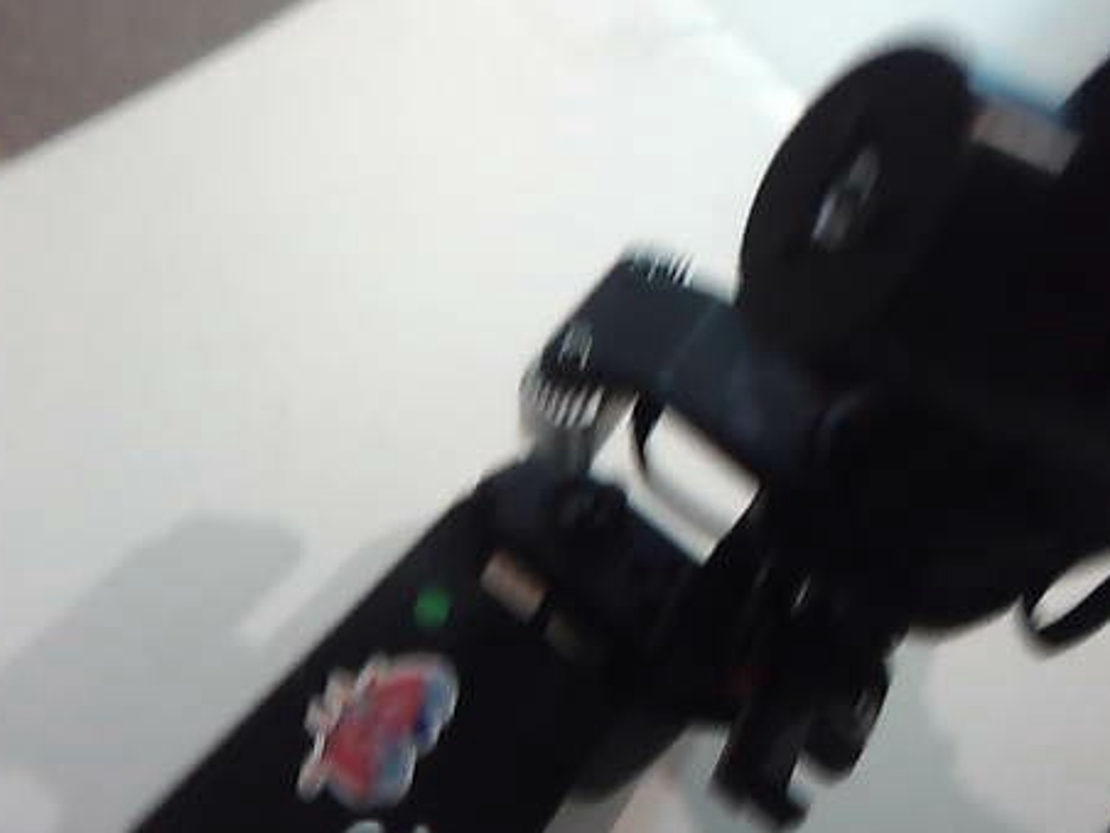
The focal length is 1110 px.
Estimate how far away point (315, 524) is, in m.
0.362
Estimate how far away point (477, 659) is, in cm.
32.7
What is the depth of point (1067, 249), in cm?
16.6
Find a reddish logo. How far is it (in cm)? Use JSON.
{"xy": [381, 726], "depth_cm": 30.8}
